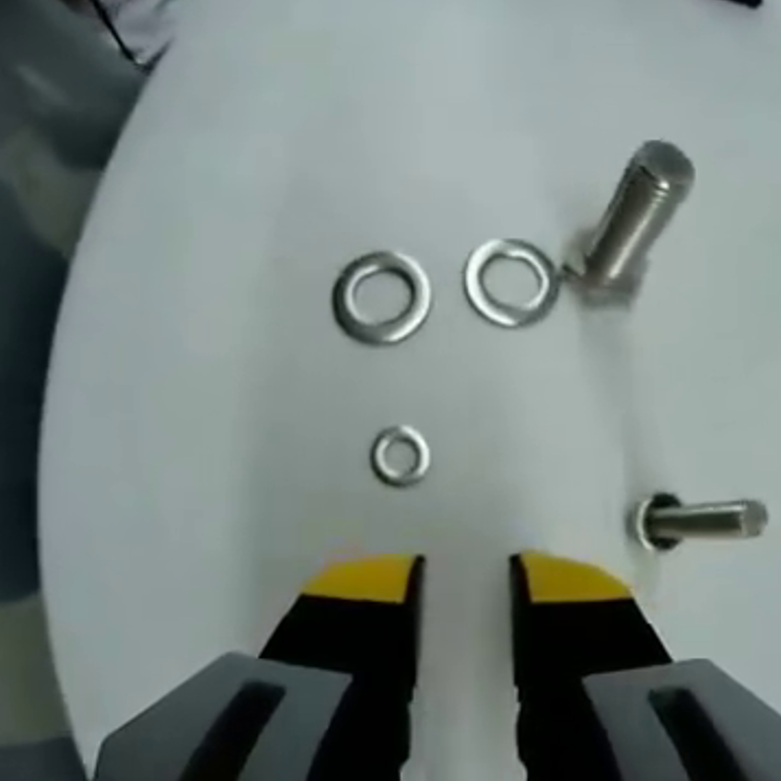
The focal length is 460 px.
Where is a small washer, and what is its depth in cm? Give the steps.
Position in the image: (403, 456)
Opposite edges: (400, 425), (400, 486)
Size in pixels = 486 − 425 = 61 px
Real size ≈ 2.0 cm
Distance = focal length × real size / size in pixels = 460 × 2.0 / 61 = 15.1 cm
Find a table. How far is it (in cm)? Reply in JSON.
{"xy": [281, 79], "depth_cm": 21.1}
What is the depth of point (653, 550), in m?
0.129
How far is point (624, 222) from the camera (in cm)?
12.9
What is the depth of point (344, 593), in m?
0.082
